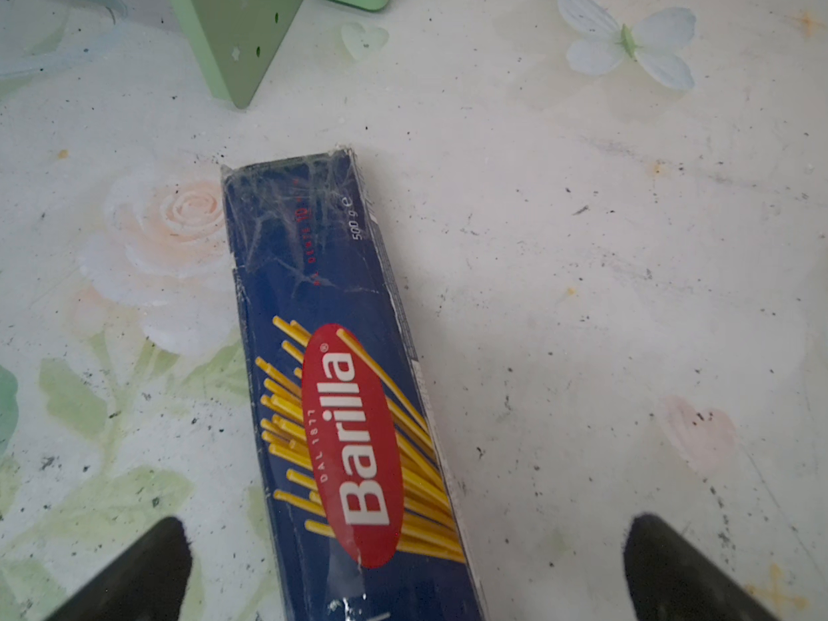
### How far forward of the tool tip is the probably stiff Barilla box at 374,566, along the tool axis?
Approximately 1.4 inches.

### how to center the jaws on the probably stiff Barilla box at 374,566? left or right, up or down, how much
It needs 0.4 inches to the left and 2.4 inches down.

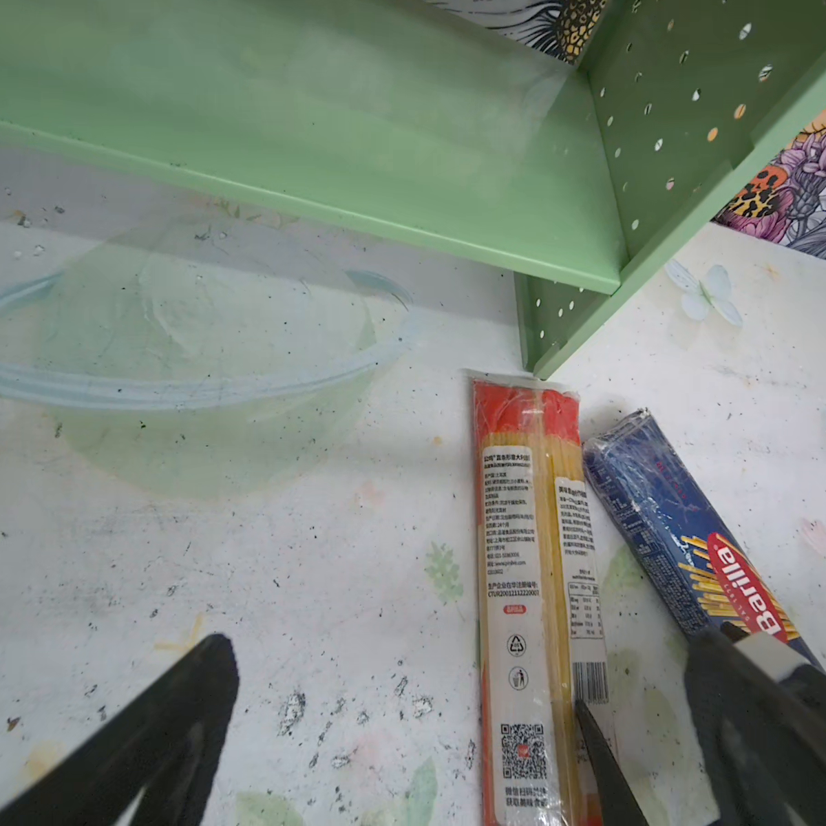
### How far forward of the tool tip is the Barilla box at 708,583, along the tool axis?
Approximately 6.6 inches.

